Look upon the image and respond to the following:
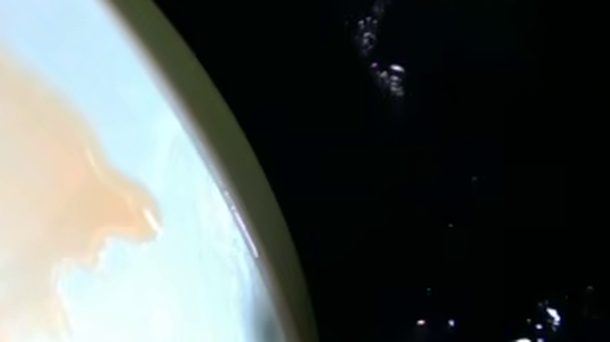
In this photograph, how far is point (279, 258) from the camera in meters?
0.091

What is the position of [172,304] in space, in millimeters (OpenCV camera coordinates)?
(-22, 22, 104)

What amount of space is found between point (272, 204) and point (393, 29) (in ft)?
0.099

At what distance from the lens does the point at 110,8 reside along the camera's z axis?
0.087 m

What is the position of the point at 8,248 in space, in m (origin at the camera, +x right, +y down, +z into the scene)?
(-0.055, 0.015, 0.115)

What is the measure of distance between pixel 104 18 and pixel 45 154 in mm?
28

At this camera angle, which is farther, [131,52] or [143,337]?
[143,337]

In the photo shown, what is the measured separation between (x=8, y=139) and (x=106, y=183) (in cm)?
2.0

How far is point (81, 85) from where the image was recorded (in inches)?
3.71

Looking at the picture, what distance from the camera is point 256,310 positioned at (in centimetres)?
9.6

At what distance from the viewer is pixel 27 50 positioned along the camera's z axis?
9.6cm

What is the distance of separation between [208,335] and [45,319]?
0.123ft

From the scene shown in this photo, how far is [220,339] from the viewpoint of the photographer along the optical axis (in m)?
0.102

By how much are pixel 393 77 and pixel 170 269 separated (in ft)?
0.159

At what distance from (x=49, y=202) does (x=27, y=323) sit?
0.030m

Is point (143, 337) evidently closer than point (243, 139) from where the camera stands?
No

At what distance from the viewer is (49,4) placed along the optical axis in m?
0.091

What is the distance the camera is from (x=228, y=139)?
0.088 metres

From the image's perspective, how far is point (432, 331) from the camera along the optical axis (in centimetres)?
8.9

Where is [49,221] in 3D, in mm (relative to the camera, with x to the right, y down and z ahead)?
(-44, 9, 109)
